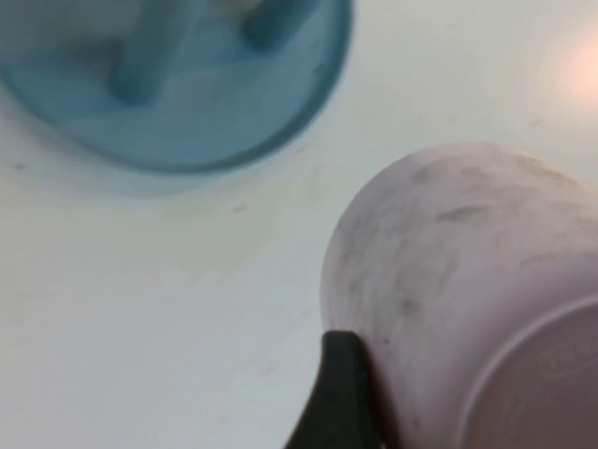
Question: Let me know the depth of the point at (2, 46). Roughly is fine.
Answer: Roughly 27 cm

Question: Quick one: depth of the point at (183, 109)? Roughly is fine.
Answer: Roughly 30 cm

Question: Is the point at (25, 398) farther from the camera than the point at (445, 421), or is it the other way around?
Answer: The point at (25, 398)

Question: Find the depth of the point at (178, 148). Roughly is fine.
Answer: Roughly 30 cm

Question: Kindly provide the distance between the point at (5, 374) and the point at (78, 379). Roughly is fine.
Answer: Roughly 3 cm

